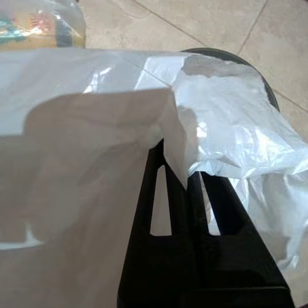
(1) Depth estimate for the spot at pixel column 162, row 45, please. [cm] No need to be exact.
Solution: 51 centimetres
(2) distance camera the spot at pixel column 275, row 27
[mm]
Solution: 554 millimetres
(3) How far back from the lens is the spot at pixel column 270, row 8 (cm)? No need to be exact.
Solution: 55 centimetres
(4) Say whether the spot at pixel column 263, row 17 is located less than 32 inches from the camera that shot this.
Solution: Yes
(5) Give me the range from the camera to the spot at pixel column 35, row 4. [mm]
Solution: 406 millimetres
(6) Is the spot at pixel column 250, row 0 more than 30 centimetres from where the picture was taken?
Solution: Yes
